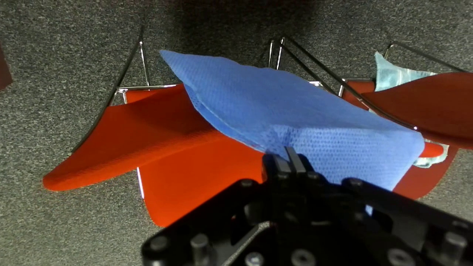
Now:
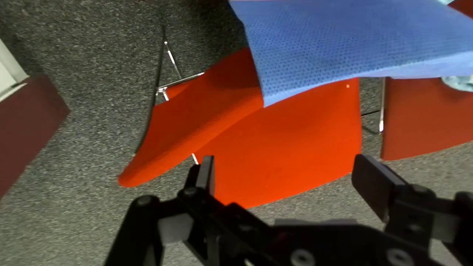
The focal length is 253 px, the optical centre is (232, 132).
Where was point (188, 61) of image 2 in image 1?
[159, 67]
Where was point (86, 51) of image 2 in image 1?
[51, 26]
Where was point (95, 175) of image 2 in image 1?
[20, 156]
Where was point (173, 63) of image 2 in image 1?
[142, 64]
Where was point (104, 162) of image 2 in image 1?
[35, 145]
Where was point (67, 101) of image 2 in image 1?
[12, 70]
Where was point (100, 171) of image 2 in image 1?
[28, 153]
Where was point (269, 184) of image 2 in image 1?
hidden
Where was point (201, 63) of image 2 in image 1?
[172, 73]
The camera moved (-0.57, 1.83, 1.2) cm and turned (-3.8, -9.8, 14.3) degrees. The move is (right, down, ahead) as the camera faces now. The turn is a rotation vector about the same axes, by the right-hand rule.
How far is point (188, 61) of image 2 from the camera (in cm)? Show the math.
Same point in image 1: (159, 67)
Lens distortion: small
Corrected for the turn = (159, 67) rotated by (3.8, 9.8, -14.3) degrees = (188, 66)
Parallax in y = 66 - 61 = 5 px, too small to triangulate
Estimated depth: about 94.0 cm
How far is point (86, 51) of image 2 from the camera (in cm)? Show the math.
Same point in image 1: (51, 26)
Lens distortion: small
Corrected for the turn = (51, 26) rotated by (3.8, 9.8, -14.3) degrees = (86, 58)
Parallax in y = 58 - 51 = 7 px, too small to triangulate
Estimated depth: about 87.0 cm
